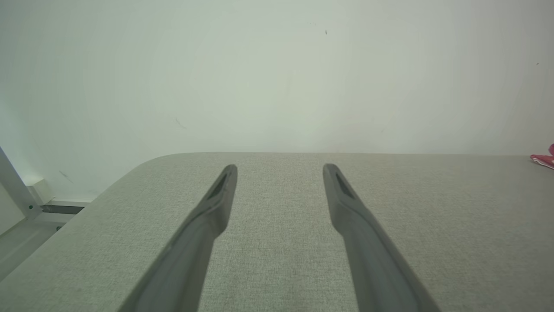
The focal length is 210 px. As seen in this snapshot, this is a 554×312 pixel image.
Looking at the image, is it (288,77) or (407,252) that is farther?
(288,77)

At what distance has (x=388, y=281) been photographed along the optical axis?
5.8cm

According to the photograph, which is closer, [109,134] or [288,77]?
[288,77]

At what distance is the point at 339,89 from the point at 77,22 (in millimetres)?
702

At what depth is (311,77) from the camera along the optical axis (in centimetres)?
55.5

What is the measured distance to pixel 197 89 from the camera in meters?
0.576

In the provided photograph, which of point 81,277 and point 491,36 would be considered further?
point 491,36

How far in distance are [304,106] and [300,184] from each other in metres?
0.316

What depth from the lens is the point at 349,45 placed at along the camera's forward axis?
1.698 feet

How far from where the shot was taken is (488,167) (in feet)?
1.280

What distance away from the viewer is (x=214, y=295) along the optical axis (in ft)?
0.643

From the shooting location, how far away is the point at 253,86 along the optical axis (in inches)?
22.41

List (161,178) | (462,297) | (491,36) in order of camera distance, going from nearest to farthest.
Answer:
(462,297) → (161,178) → (491,36)

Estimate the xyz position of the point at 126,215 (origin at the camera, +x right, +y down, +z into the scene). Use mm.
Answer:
(-218, 74, 298)

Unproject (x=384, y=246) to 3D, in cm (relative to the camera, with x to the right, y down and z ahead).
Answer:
(3.4, 2.6, 6.6)

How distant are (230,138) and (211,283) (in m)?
0.480

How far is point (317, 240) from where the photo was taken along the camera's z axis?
244 millimetres

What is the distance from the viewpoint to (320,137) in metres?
0.628

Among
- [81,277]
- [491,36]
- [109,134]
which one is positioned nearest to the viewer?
[81,277]

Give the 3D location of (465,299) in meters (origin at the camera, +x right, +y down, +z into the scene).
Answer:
(0.174, 0.126, 0.185)

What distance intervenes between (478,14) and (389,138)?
13.88 inches

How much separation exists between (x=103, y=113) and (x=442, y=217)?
33.13 inches

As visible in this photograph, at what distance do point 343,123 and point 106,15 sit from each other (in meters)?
0.677
